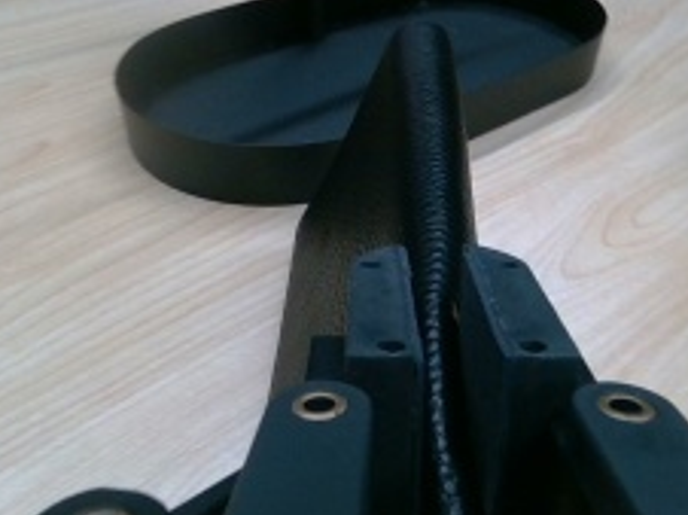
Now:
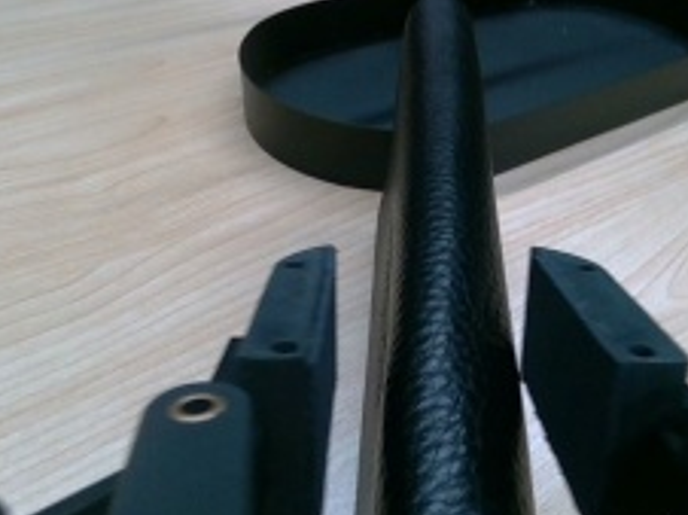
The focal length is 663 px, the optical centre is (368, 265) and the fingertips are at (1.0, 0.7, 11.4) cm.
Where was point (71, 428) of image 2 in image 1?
out of view
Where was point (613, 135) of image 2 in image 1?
[495, 134]
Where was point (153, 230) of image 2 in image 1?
[28, 261]
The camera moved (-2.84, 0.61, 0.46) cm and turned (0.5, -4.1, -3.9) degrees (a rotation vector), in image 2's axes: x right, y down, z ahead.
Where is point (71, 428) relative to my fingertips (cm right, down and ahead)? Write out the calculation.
Same point in image 1: out of view, so can't triangulate
Depth by eye: about 19.0 cm
Right of the camera = (x - centre x) * depth / focal length = (71 - 368) * 19.0 / 663 = -8.5 cm
Down from the camera = (y - centre y) * depth / focal length = (428 - 265) * 19.0 / 663 = 4.7 cm
From the fingertips = (right, down, depth) - fingertips = (-8.5, 4.7, 19.0) - (1.0, 0.7, 11.4) = (-9.5, 4.0, 7.6) cm
Between the fingers? no
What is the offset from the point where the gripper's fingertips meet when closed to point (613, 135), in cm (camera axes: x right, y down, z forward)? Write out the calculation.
Same point in image 1: (495, 134)
Lens distortion: small
Corrected for the turn = (495, 134) rotated by (-0.5, 4.1, 3.9) degrees = (553, 149)
Disparity in x = 553 - 613 = -60 px
Pixels from centre = 553 - 368 = 185 px
Depth = (focal length * move right - pixels from centre * move ahead) / disparity = (663 * (-2.84) - 185 * 0.46) / (-60) = (-1882.92 - 85.1) / (-60) = -1968.02 / (-60) = 32.8 cm
Right of the camera = (x - centre x) * depth / focal length = (613 - 368) * 32.8 / 663 = 12.1 cm
Down from the camera = (y - centre y) * depth / focal length = (135 - 265) * 32.8 / 663 = -6.4 cm
From the fingertips = (right, down, depth) - fingertips = (12.1, -6.4, 32.8) - (1.0, 0.7, 11.4) = (11.1, -7.1, 21.4) cm
Between the fingers? no
